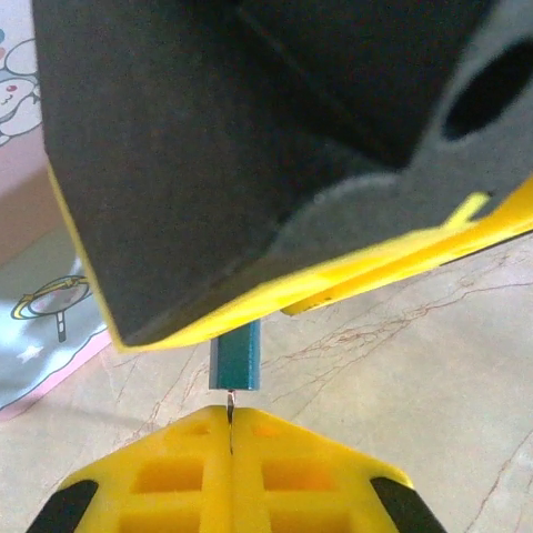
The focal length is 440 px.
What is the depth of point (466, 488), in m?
0.111
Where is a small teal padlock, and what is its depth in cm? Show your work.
Position in the image: (235, 358)
Endpoints: (210, 355), (260, 355)
Size in pixels = 260 - 210 = 50 px
True size ~ 1.1 cm
Depth = focal length * true size / size in pixels = 440 * 1.1 / 50 = 9.7 cm
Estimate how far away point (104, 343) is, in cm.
13.9
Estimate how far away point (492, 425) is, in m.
0.117
